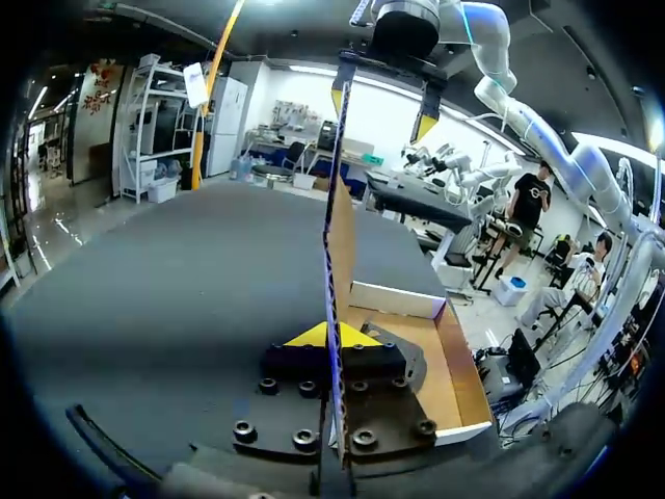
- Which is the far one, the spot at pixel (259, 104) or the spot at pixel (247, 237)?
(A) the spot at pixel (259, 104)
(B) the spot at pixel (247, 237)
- (A) the spot at pixel (259, 104)
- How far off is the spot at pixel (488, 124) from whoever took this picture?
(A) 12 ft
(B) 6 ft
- (A) 12 ft
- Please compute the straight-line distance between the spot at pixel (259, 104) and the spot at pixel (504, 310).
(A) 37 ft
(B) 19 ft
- (B) 19 ft
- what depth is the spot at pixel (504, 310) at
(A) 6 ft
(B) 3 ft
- (A) 6 ft
